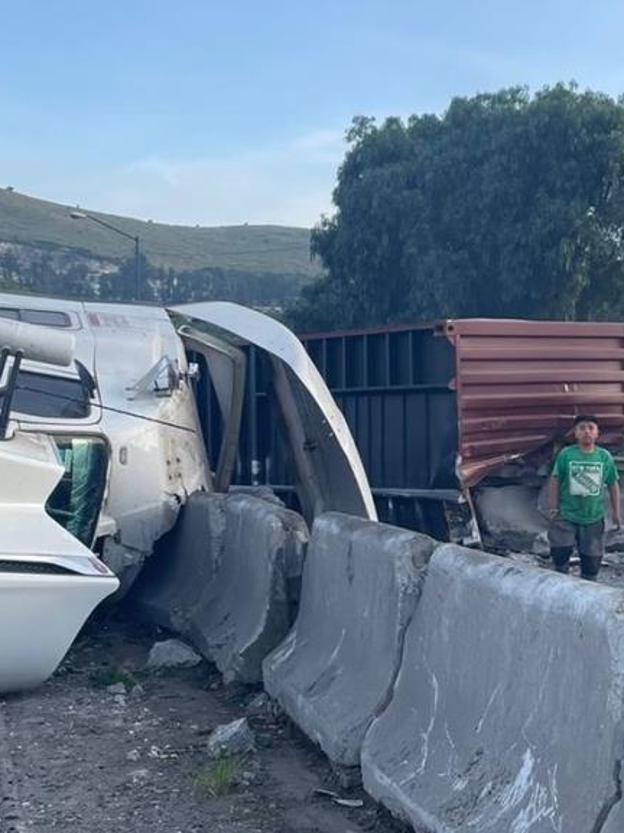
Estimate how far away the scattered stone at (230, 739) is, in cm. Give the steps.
Endpoints: (206, 741), (254, 741)
True size ≈ 22.4 cm
Size in the image = 254 − 206 = 48 px
Focal length ≈ 1250 px
Depth = focal length × true size / size in the image = 1250 × 22.4 / 48 = 583.3 cm
